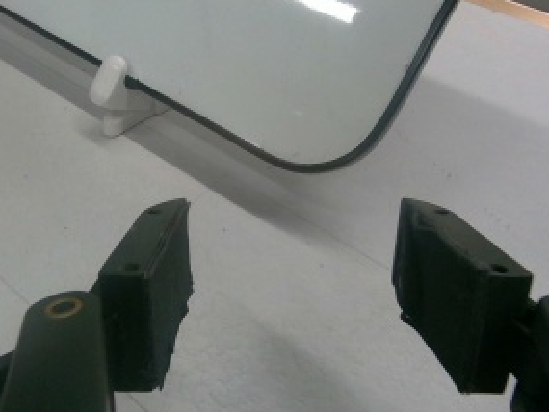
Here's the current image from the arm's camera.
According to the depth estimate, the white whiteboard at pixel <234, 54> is 0.162 m from the camera.
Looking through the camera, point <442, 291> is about 0.082 m away.
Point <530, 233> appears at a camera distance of 0.188 m.
